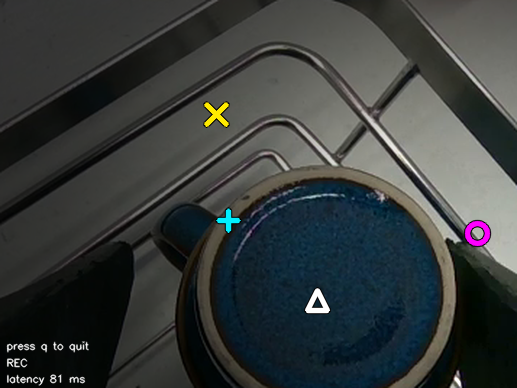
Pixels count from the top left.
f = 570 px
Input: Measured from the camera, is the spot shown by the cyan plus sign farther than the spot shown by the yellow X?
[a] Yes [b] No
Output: b
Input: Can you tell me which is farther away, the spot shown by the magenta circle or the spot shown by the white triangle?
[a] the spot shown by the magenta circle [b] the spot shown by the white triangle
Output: a
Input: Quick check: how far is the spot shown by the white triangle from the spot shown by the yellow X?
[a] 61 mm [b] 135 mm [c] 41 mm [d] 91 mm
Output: b
